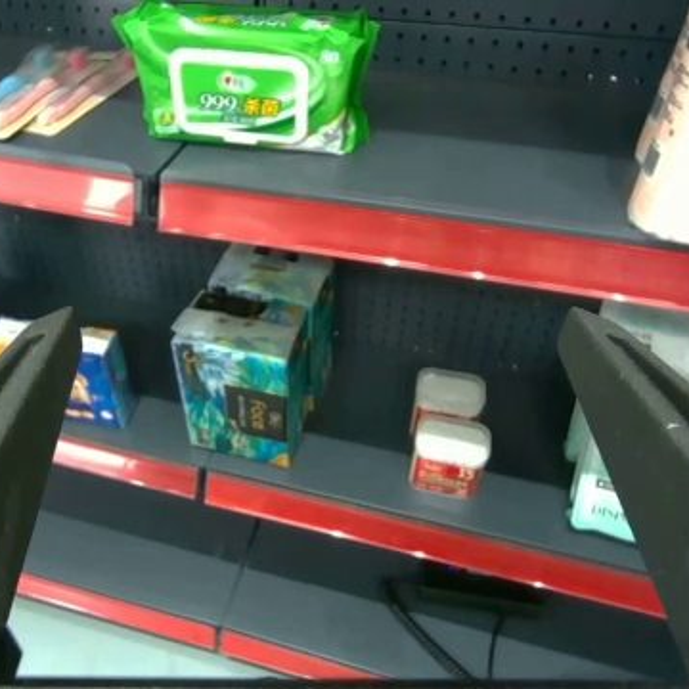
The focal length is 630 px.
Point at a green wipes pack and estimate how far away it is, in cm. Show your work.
Location: (249, 69)
Endpoints: (137, 70), (361, 83)
Size in pixels = √((361 - 137)² + (83 - 70)²) = 224 px
True size ≈ 18.6 cm
Depth = focal length × true size / size in pixels = 630 × 18.6 / 224 = 52.3 cm
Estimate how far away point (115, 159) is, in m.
0.532
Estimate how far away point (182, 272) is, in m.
0.920
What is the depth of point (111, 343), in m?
0.755
